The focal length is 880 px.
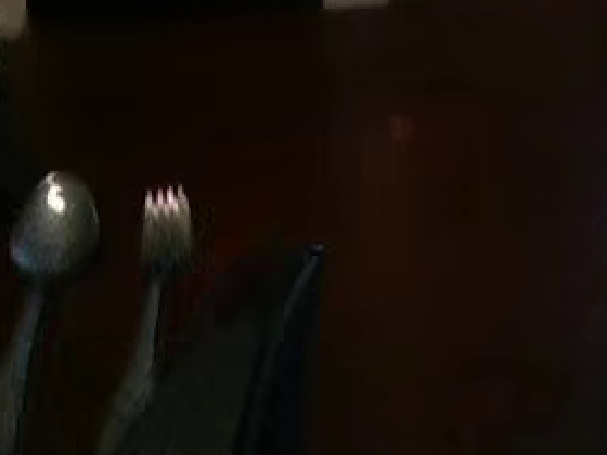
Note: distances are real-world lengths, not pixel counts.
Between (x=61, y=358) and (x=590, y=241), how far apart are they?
232 millimetres

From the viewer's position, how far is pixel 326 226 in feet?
1.41

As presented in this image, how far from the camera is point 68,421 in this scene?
1.145ft

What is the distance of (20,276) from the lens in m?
0.45

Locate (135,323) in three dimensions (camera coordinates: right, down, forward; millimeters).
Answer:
(-71, 41, 398)

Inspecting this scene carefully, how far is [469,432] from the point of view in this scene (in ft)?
0.99

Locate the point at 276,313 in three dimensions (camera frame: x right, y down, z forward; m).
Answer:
(-0.002, 0.008, 0.088)

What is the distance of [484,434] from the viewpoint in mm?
299

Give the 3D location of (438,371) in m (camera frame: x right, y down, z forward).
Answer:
(0.051, 0.054, 0.331)

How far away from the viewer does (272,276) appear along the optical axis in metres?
0.09

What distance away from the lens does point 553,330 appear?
0.34 metres

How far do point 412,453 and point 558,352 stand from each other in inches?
2.84

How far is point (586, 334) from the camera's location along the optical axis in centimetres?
33.3

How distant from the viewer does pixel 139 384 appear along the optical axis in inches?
14.25
